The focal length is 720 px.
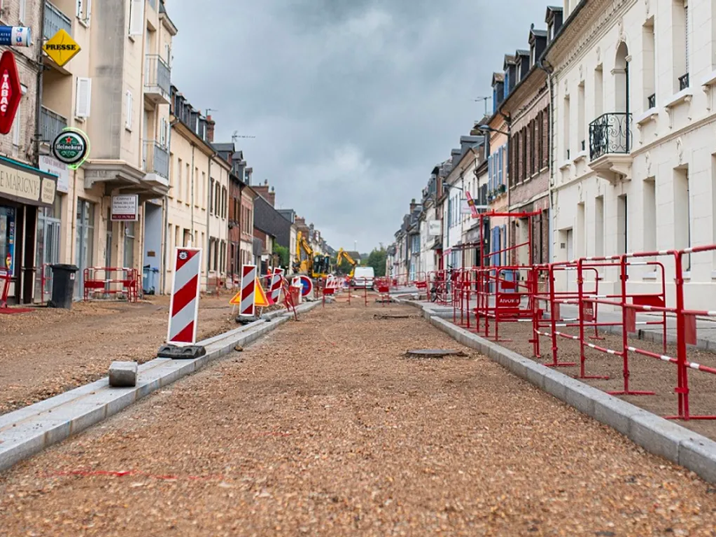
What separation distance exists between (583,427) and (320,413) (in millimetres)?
2003

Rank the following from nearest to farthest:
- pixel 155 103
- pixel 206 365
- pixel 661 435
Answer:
pixel 661 435, pixel 206 365, pixel 155 103

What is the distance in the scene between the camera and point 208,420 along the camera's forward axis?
5.57 m

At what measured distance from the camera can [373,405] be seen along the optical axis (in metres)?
6.09

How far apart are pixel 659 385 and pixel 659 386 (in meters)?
0.10

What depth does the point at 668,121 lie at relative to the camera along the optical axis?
1588cm

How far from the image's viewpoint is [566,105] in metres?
24.5

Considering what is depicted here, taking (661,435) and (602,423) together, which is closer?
(661,435)

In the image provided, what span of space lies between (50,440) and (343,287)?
53.4 meters

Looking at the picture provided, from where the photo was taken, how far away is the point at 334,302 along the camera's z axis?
3262cm

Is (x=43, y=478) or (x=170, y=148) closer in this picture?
(x=43, y=478)

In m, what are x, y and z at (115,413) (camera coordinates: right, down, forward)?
(-1.95, 1.17, 5.82)

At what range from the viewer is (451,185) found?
170 feet

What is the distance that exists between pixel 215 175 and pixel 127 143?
21543 millimetres

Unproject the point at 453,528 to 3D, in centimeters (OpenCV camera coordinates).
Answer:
(42, 114, 318)

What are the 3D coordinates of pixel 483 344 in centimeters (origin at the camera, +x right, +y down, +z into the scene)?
(182, 109, 1046)

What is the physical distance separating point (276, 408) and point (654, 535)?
350 centimetres

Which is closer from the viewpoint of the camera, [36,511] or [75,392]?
[36,511]

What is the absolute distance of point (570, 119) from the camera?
2356 cm

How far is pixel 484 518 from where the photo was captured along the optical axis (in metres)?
3.31

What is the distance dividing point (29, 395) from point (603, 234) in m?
17.9

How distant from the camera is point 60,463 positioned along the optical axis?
4.29 meters

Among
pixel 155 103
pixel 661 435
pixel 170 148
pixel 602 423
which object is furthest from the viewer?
pixel 170 148
